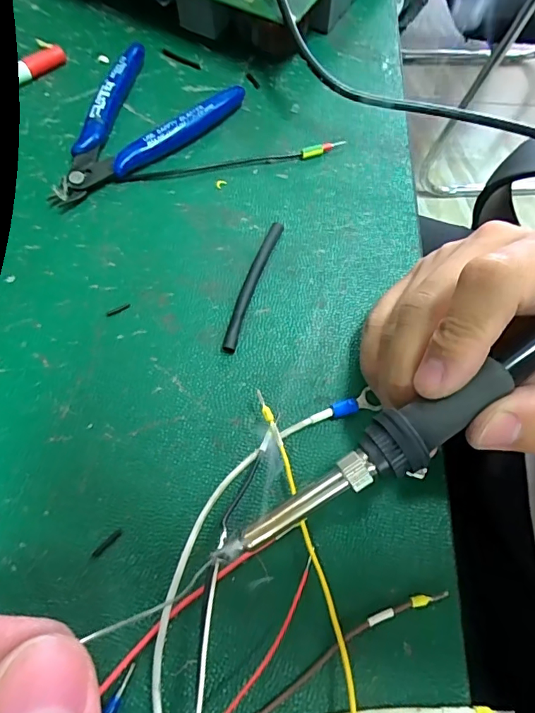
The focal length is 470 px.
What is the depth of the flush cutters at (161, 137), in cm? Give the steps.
Edge pixels: (140, 43), (69, 205)
Real size ≈ 9.9 cm
Size in pixels = √((140 − 69)² + (205 − 43)²) = 177 px
Depth = focal length × real size / size in pixels = 470 × 9.9 / 177 = 26.3 cm
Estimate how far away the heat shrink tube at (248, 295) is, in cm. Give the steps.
Edge pixels: (277, 222), (225, 352)
Real size ≈ 6.8 cm
Size in pixels = √((277 − 225)² + (352 − 222)²) = 140 px
Depth = focal length × real size / size in pixels = 470 × 6.8 / 140 = 22.8 cm
